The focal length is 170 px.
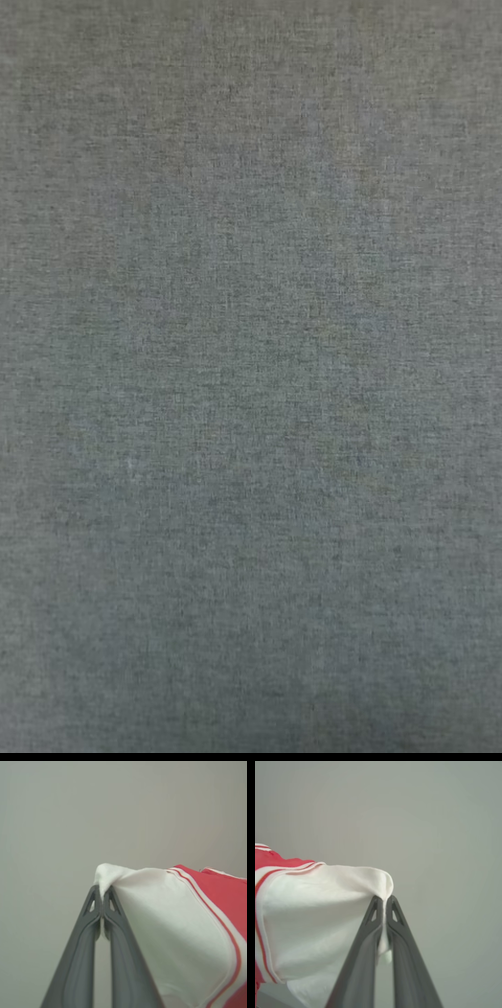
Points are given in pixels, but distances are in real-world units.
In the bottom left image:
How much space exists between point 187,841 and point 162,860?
0.057 metres

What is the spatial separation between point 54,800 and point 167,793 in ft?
0.652

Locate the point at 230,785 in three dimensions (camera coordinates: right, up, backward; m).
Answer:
(0.194, 0.181, -0.326)

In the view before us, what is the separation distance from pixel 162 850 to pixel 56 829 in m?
0.194

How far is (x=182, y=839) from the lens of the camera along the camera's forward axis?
0.324 meters

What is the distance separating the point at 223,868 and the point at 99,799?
272 millimetres

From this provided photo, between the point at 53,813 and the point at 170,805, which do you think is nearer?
the point at 53,813

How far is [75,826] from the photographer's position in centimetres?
27.5

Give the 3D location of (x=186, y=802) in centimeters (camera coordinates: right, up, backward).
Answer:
(11.0, 14.7, -31.2)

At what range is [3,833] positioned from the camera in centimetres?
24.8

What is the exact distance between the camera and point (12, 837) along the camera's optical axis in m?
0.256

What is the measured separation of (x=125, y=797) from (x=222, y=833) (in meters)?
0.193

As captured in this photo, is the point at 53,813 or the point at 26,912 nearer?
the point at 53,813

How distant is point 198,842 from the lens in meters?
0.331

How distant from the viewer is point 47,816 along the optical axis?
25.9cm

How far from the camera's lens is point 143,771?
0.301m

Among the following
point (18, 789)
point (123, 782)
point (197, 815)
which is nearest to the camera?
point (18, 789)

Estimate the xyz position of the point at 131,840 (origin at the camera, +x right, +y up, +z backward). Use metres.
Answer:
(0.014, 0.080, -0.306)

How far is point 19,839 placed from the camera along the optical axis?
26.5cm

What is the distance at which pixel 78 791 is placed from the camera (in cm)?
26.6

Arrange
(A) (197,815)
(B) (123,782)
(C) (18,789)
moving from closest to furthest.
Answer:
(C) (18,789) < (B) (123,782) < (A) (197,815)

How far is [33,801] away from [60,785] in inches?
2.04

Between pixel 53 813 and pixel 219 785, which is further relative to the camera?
pixel 219 785
